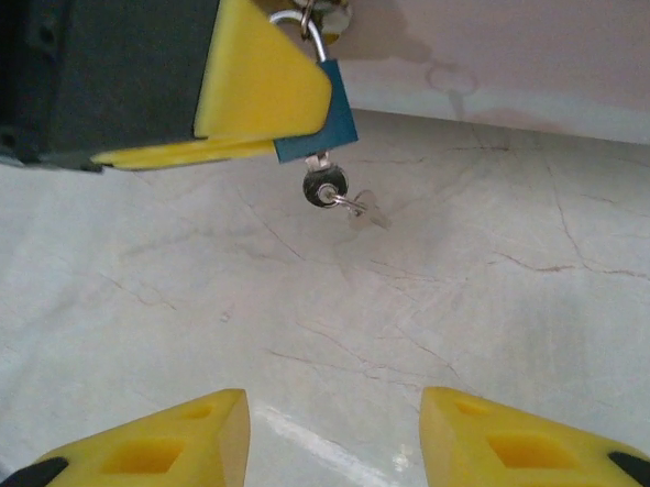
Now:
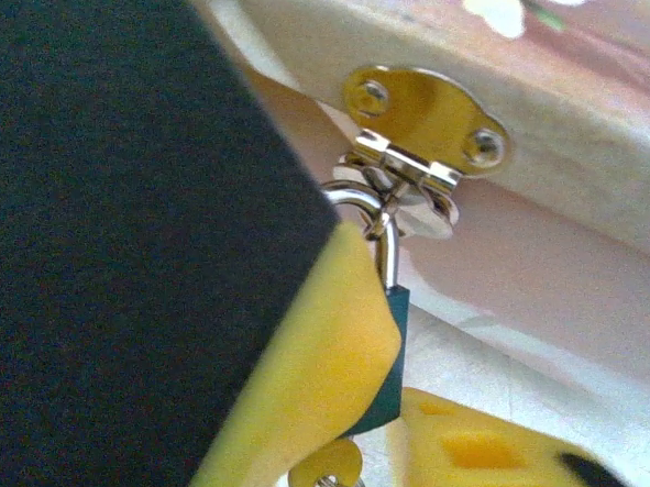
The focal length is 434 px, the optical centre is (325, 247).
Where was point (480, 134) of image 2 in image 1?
out of view
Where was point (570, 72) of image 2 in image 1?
out of view
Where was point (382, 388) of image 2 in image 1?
[329, 117]
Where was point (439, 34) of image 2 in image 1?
out of view
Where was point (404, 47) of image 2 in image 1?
out of view
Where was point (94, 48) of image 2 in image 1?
out of view
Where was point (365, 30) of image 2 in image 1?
out of view
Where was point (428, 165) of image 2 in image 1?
out of view
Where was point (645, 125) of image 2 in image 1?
out of view
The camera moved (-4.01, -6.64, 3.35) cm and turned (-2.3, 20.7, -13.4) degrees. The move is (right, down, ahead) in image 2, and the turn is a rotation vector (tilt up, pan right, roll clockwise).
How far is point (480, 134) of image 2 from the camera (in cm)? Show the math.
Same point in image 1: out of view, so can't triangulate
Depth by eye ≈ 6.8 cm
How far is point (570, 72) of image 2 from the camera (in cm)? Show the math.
Same point in image 1: out of view, so can't triangulate
Depth by eye ≈ 6.2 cm
